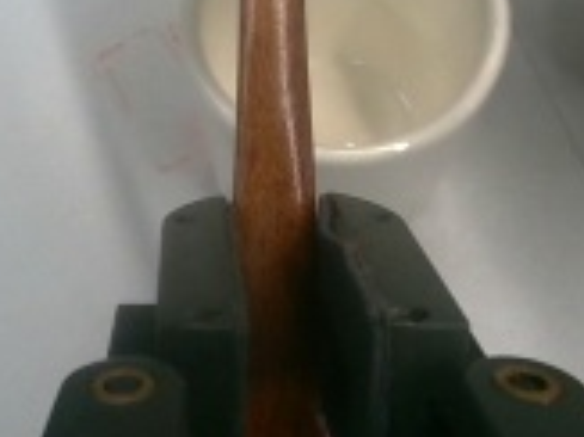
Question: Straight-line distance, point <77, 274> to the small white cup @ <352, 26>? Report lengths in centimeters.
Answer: 9.8 cm

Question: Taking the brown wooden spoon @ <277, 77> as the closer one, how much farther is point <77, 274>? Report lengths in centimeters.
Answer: 10.8 cm

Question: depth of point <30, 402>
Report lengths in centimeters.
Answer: 19.6 cm

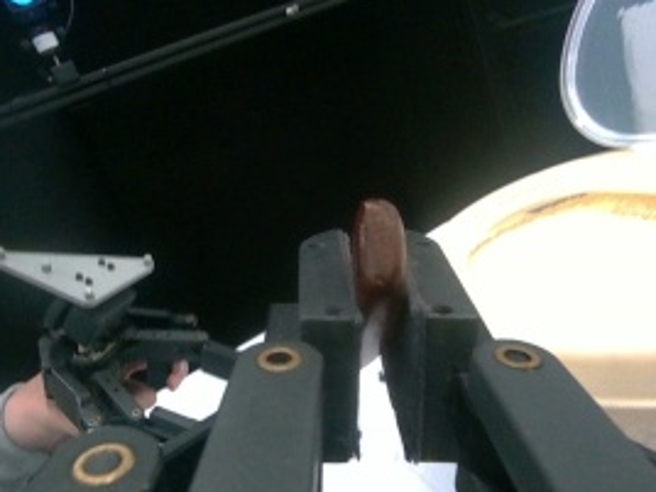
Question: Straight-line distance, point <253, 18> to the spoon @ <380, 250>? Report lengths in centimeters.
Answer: 120.5 cm

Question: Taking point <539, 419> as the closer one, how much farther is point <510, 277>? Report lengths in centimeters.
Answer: 20.0 cm

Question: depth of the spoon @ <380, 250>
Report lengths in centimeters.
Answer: 9.1 cm

